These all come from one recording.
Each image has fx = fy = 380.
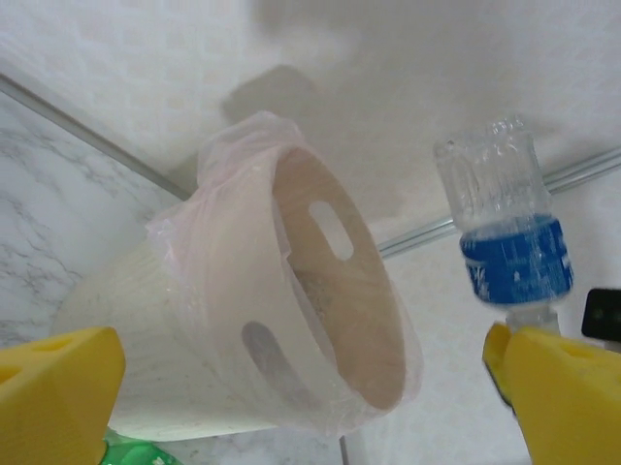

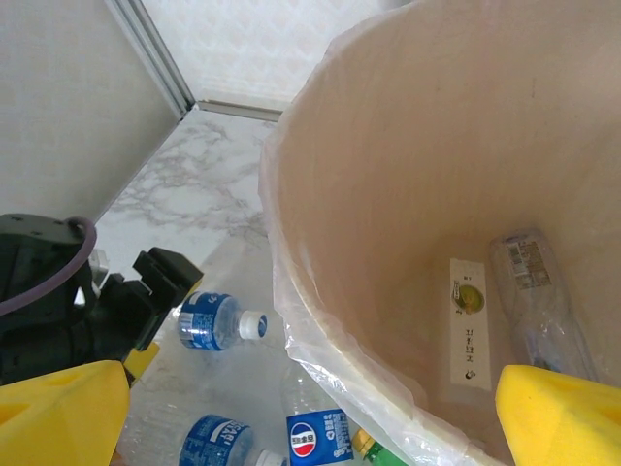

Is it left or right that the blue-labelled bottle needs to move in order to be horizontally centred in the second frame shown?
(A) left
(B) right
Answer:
(B) right
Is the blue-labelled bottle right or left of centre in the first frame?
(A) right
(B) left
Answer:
(A) right
